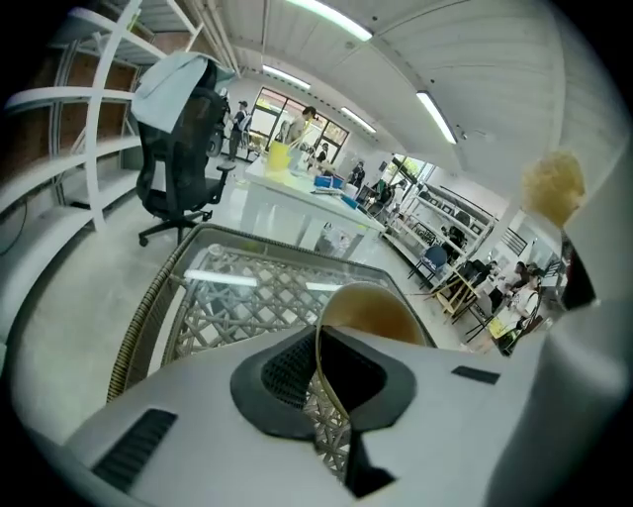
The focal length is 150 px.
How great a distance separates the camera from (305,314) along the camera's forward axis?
265 millimetres

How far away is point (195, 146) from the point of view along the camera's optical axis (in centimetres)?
49.8

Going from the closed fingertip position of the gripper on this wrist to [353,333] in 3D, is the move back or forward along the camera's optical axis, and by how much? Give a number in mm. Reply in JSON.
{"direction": "back", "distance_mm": 22}

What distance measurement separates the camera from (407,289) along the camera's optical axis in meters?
2.15

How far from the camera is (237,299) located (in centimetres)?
22.4

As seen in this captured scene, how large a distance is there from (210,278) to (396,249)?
4.07 m

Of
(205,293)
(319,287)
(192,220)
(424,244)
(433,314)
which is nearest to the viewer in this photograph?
(205,293)

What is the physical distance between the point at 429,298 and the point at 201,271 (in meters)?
3.12

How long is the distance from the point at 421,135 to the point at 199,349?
454.8 cm

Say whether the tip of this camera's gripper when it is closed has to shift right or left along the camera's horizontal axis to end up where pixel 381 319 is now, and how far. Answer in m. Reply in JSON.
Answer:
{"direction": "right", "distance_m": 0.056}

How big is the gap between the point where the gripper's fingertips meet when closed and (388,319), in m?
0.07

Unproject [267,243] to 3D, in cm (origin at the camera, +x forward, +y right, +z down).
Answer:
(35.9, -12.4, -2.4)

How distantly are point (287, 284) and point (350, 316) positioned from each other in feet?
0.62

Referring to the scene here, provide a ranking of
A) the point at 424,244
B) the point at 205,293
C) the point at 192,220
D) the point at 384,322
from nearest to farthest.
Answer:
1. the point at 384,322
2. the point at 205,293
3. the point at 192,220
4. the point at 424,244

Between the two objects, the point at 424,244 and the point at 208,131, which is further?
the point at 424,244

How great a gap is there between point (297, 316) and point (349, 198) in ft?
1.81

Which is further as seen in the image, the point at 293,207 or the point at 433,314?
the point at 433,314

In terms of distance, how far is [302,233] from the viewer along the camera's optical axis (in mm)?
1414

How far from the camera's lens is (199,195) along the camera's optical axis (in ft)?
2.29

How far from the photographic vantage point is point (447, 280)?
231.0 cm

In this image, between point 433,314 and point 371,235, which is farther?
point 433,314

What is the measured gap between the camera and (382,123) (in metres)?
3.03

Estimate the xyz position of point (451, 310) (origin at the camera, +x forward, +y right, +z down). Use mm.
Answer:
(1589, 1867, 805)

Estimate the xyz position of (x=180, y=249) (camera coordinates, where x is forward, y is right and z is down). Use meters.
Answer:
(0.216, -0.250, -0.007)

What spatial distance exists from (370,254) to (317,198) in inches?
93.14

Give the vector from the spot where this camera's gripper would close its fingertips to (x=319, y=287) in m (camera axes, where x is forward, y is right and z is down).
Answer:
(0.232, -0.002, 0.028)

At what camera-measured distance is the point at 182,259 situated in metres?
0.21
